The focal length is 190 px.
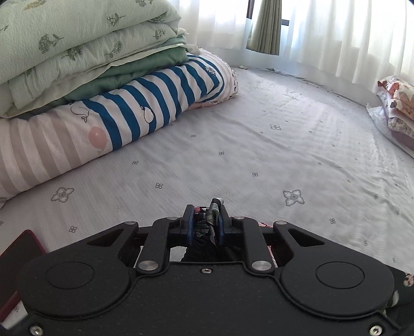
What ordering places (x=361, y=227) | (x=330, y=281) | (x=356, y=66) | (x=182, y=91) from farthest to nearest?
(x=356, y=66), (x=182, y=91), (x=361, y=227), (x=330, y=281)

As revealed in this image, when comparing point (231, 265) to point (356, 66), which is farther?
point (356, 66)

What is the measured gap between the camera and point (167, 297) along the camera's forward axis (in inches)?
1.77

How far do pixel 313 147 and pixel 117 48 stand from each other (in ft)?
1.679

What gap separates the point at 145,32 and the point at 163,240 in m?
0.432

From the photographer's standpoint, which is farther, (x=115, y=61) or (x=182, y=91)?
(x=182, y=91)

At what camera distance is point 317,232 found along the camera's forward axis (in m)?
0.242

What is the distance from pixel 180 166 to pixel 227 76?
0.380 m

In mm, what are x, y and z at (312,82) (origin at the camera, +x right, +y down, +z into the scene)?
(772, -586, 1170)

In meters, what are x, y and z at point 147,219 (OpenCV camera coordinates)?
(-0.080, 0.077, 0.243)

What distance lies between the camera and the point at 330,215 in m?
0.268

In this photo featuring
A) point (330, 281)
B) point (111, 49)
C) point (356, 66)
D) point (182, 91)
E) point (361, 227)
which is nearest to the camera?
point (330, 281)

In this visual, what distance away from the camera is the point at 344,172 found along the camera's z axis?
36.7 centimetres

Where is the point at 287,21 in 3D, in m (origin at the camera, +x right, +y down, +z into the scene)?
(0.571, -1.002, 1.009)

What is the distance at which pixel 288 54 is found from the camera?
116.2 centimetres

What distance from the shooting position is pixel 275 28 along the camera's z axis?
1024 millimetres

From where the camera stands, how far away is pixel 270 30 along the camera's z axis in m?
1.033

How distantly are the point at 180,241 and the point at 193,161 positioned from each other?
262 millimetres

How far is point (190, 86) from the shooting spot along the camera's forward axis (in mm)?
462

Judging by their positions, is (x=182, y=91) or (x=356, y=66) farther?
(x=356, y=66)

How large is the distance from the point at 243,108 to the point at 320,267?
1.909 feet

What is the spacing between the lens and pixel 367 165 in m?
0.404

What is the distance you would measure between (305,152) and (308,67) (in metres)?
1.094
